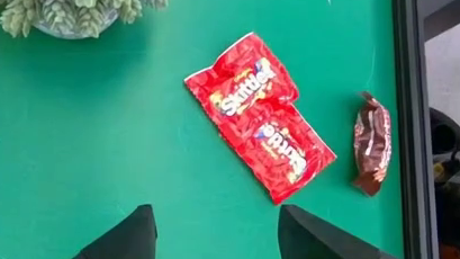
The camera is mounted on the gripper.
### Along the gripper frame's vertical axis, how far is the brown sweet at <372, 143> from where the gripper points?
Down 3.9 cm.

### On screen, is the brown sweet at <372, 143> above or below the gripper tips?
Above.

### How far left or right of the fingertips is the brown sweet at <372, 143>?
Right 16.0 cm.

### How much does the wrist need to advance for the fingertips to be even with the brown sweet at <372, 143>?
Around 21.2 cm.

